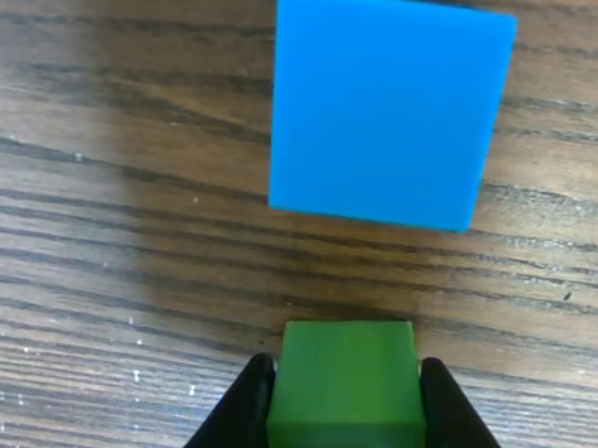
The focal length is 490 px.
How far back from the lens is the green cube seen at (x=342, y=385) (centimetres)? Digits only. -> 8.3
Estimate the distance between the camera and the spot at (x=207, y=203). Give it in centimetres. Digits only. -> 9.4
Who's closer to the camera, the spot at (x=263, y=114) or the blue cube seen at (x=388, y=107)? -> blue cube seen at (x=388, y=107)
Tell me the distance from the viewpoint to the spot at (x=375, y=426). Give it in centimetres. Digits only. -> 7.6
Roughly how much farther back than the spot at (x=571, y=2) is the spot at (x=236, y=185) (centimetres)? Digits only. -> 2.0
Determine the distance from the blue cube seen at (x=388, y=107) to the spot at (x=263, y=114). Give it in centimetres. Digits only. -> 2.9
